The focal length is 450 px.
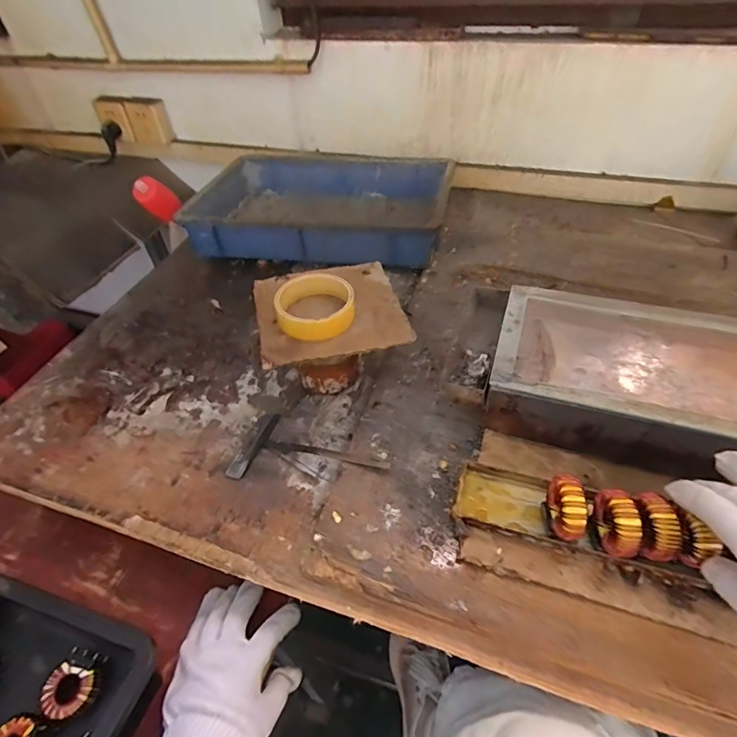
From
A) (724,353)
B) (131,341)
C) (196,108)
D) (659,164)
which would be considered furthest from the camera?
(196,108)

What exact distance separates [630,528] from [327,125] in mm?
905

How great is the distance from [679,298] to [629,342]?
0.263 metres

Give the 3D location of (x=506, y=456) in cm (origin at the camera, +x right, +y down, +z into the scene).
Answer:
(14.4, 9.2, 47.2)

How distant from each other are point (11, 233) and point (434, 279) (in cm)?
84.9

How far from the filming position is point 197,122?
1.027 m

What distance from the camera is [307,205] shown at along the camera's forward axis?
0.928 m

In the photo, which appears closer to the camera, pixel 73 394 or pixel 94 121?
pixel 73 394

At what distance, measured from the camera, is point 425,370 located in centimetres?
56.8

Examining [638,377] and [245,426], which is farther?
[245,426]

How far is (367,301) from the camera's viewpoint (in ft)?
1.725

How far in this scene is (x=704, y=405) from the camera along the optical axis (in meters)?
0.403

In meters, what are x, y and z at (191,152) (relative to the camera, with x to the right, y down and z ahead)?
(-0.430, -0.524, 1.095)

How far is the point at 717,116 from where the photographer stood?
73.5 cm

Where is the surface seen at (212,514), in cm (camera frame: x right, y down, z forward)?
(-16.4, 15.4, 47.5)

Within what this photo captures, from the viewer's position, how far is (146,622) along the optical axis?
49.7cm

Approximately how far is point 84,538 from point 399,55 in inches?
35.87

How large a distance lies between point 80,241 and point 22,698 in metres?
0.893

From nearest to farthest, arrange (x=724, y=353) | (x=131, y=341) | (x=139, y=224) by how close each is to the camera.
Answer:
(x=724, y=353)
(x=131, y=341)
(x=139, y=224)

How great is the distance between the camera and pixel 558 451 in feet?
1.544

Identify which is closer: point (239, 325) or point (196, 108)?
point (239, 325)

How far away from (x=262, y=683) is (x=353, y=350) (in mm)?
342

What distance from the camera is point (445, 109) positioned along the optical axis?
0.852m
